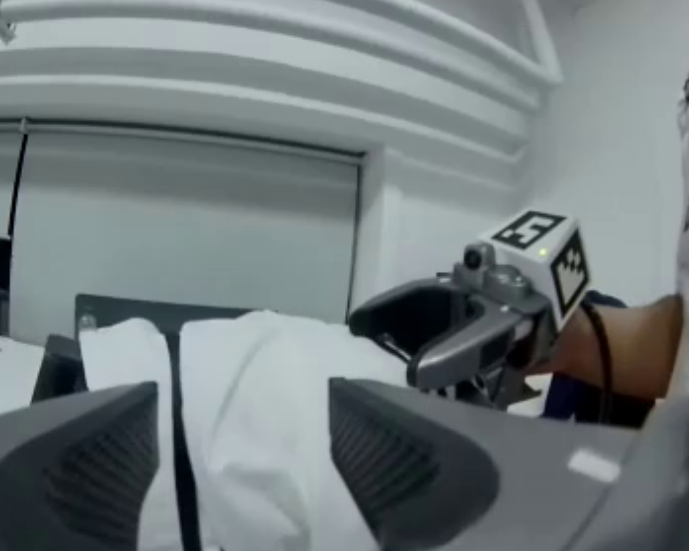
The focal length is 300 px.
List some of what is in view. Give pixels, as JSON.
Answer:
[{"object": "white cloth", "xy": [269, 411]}]

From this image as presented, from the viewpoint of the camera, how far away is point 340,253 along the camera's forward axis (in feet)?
5.122

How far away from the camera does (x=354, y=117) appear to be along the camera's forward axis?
131.6 cm

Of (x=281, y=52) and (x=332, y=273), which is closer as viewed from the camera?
(x=281, y=52)

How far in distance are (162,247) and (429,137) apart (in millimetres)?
1449

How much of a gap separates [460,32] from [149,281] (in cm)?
160.8

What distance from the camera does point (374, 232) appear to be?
146.7 cm

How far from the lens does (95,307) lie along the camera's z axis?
2.676 ft

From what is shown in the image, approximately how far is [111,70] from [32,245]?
93.1 centimetres

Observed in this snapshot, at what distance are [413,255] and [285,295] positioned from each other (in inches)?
25.93

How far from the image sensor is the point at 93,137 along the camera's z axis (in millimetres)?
964

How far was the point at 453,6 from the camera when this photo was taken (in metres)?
1.499

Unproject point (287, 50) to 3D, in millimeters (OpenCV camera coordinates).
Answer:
(-179, -933, 1030)

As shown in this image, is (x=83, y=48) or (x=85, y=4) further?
(x=83, y=48)

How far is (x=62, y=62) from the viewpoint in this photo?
67.5cm

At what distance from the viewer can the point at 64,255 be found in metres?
0.967

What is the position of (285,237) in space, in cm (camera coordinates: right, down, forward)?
(-28.1, -18.2, 142.6)

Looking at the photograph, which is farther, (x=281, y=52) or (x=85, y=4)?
(x=281, y=52)
